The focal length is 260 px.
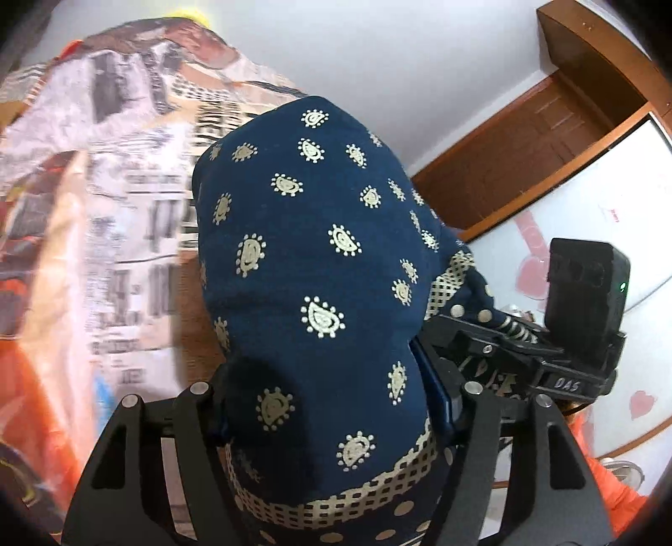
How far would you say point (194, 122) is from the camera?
0.920 feet

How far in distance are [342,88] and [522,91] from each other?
1.597 meters

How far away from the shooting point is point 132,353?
0.171 m

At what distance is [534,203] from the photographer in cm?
99.9

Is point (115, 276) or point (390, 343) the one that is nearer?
point (390, 343)

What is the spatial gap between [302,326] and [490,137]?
7.606ft

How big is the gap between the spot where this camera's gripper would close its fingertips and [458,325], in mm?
73

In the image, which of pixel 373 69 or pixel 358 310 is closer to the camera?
pixel 358 310

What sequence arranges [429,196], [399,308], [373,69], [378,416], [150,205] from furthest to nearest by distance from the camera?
1. [429,196]
2. [373,69]
3. [150,205]
4. [399,308]
5. [378,416]

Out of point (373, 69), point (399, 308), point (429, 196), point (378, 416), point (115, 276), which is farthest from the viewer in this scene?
point (429, 196)

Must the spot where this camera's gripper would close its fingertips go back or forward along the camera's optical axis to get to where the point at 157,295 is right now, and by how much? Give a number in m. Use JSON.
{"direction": "forward", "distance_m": 0.076}

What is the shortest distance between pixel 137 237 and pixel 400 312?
0.873ft

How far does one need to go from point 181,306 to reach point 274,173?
19.0 centimetres

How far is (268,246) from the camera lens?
8.3 centimetres

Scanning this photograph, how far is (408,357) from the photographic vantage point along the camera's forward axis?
0.275 feet

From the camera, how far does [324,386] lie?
0.226 ft

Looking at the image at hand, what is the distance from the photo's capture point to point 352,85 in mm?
1283

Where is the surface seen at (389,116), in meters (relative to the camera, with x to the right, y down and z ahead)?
(0.379, -1.117, 1.608)

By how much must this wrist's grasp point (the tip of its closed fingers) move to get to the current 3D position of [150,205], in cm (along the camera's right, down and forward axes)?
(-19.8, -10.4, 8.5)

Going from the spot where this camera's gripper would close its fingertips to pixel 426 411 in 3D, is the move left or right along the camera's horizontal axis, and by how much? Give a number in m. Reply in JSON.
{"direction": "right", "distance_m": 0.031}

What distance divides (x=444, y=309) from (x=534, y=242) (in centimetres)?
126.8

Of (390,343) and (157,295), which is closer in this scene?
(390,343)

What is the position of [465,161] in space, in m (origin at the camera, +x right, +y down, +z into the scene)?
(1.086, -0.917, 1.837)

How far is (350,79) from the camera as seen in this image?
1.241 metres

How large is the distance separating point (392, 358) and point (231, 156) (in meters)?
0.106

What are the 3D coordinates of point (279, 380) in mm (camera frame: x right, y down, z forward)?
(-17, 32, 69)

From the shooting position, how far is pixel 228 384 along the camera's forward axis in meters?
0.077
